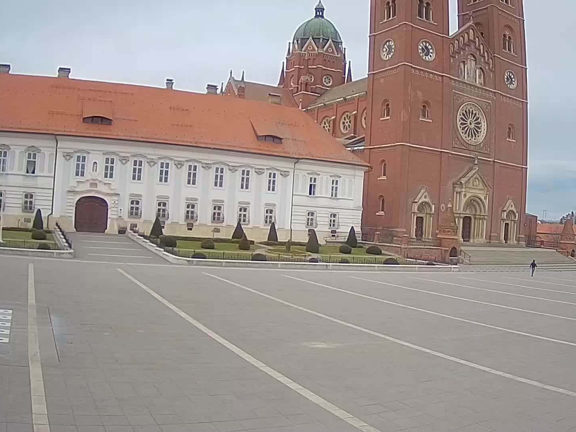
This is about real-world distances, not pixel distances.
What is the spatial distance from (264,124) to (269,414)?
44.9 meters

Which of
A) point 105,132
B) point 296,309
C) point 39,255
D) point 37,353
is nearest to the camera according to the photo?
point 37,353

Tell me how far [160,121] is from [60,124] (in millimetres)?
7297

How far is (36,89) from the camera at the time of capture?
1850 inches

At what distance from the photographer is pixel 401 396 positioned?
8742 mm

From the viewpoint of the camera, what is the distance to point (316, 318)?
51.8 ft

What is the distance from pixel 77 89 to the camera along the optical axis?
47781 millimetres

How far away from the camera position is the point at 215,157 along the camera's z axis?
47.2 m

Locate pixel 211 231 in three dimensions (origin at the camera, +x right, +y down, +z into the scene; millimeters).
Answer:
(-5834, 1175, 46635)

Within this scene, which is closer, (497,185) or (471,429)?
(471,429)

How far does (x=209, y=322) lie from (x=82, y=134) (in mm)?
33510

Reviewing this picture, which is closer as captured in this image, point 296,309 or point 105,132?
point 296,309

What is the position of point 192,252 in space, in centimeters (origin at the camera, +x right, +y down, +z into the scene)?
(-506, 195, 3252)

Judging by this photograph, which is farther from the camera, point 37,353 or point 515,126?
point 515,126

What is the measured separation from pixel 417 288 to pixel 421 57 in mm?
34488

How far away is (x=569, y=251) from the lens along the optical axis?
60480mm

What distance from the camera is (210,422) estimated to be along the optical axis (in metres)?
7.07

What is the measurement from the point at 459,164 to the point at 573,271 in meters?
14.1

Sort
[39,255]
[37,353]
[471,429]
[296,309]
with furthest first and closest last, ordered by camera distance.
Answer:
[39,255]
[296,309]
[37,353]
[471,429]

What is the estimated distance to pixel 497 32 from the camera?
202 feet

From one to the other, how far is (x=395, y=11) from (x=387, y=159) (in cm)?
1408

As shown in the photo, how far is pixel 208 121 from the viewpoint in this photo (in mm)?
49494

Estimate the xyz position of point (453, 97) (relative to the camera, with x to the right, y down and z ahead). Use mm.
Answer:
(15626, -11239, 57148)
